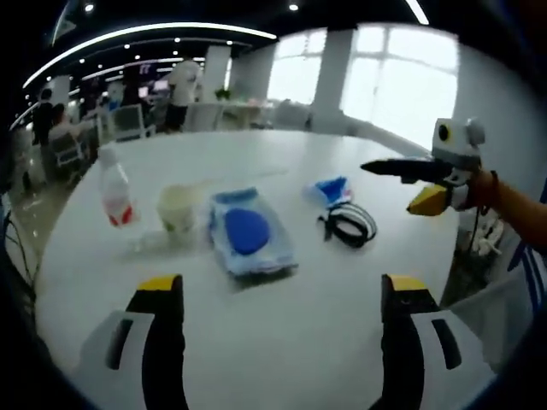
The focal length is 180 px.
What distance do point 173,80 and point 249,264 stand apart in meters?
2.50

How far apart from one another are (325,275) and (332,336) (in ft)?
0.33

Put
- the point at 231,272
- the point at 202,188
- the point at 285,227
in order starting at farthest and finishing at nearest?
the point at 202,188, the point at 285,227, the point at 231,272

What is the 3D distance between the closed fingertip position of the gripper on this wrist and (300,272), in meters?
0.15

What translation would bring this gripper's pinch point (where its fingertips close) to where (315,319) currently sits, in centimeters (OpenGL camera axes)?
(4.8, -10.4, -7.0)

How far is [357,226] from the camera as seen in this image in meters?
0.37

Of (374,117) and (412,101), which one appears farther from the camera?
(374,117)

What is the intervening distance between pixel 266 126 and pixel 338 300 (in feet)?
8.56

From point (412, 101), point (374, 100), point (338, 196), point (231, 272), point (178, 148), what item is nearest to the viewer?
point (231, 272)

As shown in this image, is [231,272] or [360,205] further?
[360,205]

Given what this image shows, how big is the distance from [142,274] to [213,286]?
114 mm

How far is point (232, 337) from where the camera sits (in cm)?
15.9

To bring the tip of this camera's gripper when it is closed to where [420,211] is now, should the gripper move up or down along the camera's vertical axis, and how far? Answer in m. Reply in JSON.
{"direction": "up", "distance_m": 0.041}

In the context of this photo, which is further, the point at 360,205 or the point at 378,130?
the point at 378,130

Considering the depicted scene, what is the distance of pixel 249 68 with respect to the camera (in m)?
4.48

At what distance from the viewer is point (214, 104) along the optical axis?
1371 millimetres

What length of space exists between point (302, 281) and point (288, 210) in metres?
0.18

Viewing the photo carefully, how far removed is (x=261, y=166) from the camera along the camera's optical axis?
0.58 metres

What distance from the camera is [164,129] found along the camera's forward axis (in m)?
2.20

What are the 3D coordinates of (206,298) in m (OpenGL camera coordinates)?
(-0.096, -0.127, -0.195)

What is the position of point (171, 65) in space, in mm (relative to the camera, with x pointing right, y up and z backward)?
(-3428, 4236, -3708)

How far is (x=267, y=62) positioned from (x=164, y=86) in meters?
3.19

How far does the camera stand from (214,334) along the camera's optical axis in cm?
15.7

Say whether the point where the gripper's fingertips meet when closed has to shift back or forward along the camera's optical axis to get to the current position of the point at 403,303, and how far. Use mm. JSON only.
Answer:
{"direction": "back", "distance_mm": 71}

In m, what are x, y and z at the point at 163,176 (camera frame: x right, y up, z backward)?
(-0.327, 0.067, -0.429)

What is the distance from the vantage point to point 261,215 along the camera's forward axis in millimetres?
347

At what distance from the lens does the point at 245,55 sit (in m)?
4.53
